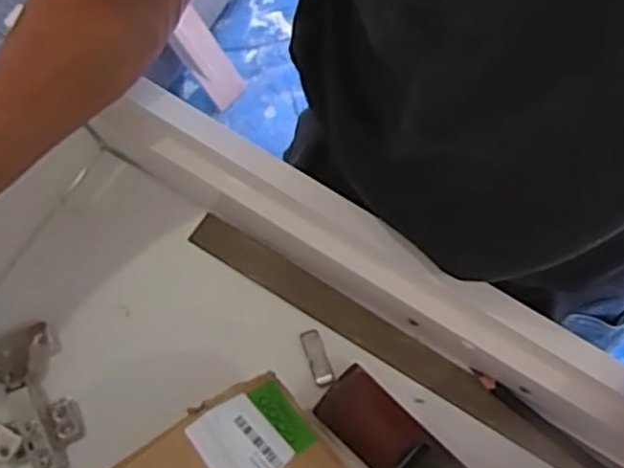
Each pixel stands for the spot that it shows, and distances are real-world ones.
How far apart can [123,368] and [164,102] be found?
21.4 cm

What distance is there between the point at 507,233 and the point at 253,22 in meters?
1.317

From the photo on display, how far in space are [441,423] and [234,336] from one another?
178mm

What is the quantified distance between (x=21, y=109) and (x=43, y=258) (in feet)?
0.573

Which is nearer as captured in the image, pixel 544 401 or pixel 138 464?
pixel 138 464

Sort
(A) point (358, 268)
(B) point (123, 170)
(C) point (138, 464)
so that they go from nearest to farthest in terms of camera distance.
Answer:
(C) point (138, 464) → (A) point (358, 268) → (B) point (123, 170)

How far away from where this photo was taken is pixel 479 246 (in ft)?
1.219

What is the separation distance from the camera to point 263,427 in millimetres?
436

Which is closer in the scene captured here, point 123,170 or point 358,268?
point 358,268

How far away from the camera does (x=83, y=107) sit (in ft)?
1.541

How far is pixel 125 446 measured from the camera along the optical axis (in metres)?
0.541

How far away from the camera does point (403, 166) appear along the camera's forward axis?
1.259 ft

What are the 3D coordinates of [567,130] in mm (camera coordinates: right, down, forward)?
(103, -42, 269)

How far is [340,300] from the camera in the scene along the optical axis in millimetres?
555

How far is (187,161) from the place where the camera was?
0.506 m

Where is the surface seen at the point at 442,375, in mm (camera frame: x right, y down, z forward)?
(104, 112, 535)

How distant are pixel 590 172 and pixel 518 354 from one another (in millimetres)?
188

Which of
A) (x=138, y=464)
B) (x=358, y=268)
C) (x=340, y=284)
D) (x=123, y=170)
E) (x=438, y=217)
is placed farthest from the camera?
(x=123, y=170)

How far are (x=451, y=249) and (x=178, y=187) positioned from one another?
0.279m

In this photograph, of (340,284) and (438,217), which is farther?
(340,284)

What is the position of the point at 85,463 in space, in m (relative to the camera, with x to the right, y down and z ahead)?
(-0.168, 0.173, 0.540)

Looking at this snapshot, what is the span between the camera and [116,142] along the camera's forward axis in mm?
606

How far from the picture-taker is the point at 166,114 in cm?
48.7
